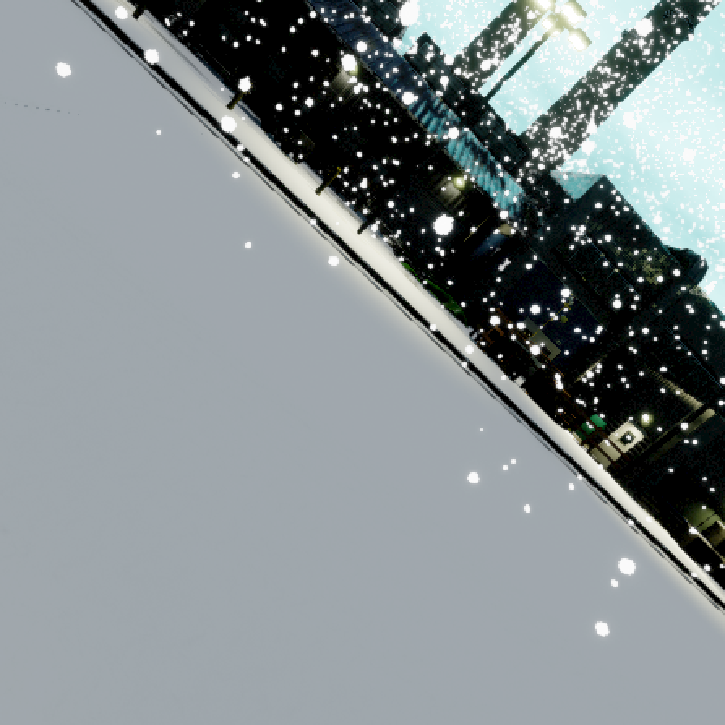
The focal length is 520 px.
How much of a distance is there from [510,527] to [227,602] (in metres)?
5.56

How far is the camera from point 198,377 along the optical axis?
4.12m

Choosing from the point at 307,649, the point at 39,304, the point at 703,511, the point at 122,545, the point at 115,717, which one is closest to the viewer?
the point at 115,717

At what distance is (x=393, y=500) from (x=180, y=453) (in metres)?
2.49

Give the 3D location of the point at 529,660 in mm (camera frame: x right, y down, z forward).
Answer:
(1526, 2685, 4947)

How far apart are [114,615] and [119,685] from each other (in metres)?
0.27

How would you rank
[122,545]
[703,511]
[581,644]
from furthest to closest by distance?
1. [703,511]
2. [581,644]
3. [122,545]

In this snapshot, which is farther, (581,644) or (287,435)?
(581,644)

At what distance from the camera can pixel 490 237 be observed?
109ft

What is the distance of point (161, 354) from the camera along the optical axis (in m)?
3.96

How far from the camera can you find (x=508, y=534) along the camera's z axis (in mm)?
7218

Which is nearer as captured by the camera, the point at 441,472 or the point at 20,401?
the point at 20,401

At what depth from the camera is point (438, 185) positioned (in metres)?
32.6

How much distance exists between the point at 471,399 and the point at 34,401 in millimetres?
10823

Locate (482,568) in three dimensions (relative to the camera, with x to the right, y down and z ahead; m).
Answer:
(1.28, 2.15, 5.68)

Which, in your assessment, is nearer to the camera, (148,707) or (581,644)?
(148,707)

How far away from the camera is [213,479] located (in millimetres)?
3384

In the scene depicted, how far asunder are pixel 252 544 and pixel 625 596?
29.6 ft

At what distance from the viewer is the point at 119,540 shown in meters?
2.56

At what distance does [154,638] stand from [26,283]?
2.37 metres

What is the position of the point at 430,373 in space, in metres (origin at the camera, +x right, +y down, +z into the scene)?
(1.49, 0.20, 11.25)

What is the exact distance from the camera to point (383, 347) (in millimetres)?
9700

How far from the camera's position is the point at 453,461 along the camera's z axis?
7743mm
